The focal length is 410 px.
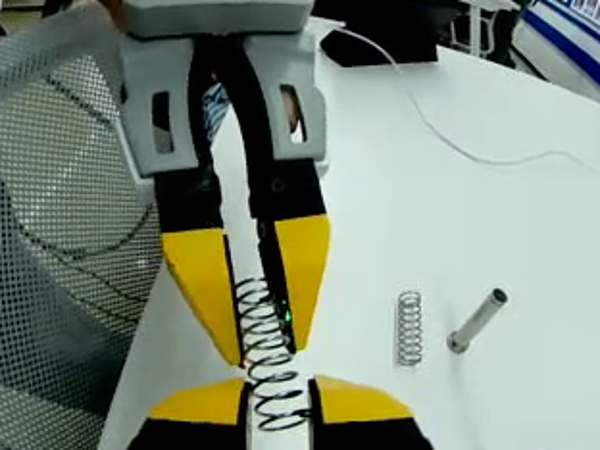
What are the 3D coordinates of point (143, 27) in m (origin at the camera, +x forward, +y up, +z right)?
(0.133, 0.074, -0.060)

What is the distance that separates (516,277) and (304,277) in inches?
10.10

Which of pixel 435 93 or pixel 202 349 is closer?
pixel 202 349

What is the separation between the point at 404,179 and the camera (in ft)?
1.261

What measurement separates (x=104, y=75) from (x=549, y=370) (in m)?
0.393

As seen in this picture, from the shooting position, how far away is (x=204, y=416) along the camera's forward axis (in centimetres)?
8.4

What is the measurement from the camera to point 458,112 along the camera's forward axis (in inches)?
20.42

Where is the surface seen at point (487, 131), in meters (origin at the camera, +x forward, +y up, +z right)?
(0.496, 0.121, 0.254)

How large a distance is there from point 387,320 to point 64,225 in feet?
0.751

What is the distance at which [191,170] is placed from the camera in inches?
5.40

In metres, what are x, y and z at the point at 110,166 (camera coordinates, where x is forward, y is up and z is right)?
(0.280, 0.042, -0.142)

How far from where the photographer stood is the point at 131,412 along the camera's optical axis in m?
0.192

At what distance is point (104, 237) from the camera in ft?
0.916

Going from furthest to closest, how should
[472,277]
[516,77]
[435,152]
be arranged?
[516,77] → [435,152] → [472,277]

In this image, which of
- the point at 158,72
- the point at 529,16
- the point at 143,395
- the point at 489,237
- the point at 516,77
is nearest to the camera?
the point at 158,72

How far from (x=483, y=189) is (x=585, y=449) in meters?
0.278

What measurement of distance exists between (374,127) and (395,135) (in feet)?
0.084

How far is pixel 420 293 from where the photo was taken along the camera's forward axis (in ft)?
0.946

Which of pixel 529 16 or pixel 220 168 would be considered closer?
pixel 220 168

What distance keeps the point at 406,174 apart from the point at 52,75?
1.055 feet

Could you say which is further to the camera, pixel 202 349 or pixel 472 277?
pixel 472 277

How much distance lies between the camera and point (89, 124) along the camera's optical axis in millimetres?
252

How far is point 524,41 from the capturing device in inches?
137.55
